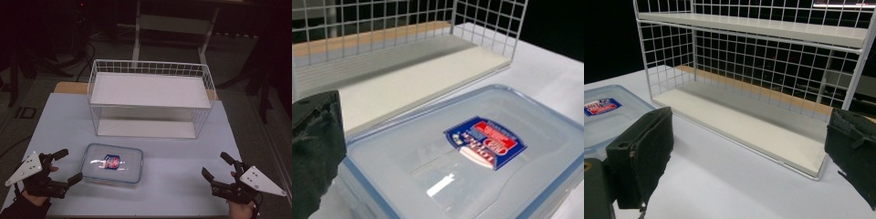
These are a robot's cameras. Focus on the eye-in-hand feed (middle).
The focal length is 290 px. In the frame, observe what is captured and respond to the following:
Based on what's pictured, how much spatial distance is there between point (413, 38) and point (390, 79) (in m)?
0.21

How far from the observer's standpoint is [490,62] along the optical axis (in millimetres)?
516

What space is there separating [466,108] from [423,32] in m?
0.43

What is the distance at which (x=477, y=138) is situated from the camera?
0.22 m

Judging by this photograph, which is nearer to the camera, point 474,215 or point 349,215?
point 474,215

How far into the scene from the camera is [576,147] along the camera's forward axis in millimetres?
227

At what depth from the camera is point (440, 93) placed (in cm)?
40.0

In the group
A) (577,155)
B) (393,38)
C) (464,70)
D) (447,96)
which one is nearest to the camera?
(577,155)

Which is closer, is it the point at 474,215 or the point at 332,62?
the point at 474,215

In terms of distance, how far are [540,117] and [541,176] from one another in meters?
0.08

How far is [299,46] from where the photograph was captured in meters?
0.47

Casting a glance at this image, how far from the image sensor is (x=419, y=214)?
15.8cm

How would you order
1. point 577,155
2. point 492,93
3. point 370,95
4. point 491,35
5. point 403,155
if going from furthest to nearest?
point 491,35
point 370,95
point 492,93
point 577,155
point 403,155

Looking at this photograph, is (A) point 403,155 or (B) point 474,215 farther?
(A) point 403,155

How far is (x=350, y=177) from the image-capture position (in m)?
0.18

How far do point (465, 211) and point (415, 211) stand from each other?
28 mm

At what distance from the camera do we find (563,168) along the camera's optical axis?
0.672ft

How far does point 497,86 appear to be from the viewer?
306mm

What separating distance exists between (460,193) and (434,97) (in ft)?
0.75

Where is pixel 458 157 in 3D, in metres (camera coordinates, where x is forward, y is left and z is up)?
(0.199, -0.015, -0.033)

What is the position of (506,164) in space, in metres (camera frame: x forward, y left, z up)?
(0.199, -0.048, -0.038)

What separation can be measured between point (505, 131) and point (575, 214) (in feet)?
0.35

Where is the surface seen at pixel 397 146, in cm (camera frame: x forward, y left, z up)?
(20.1, 2.8, -2.5)
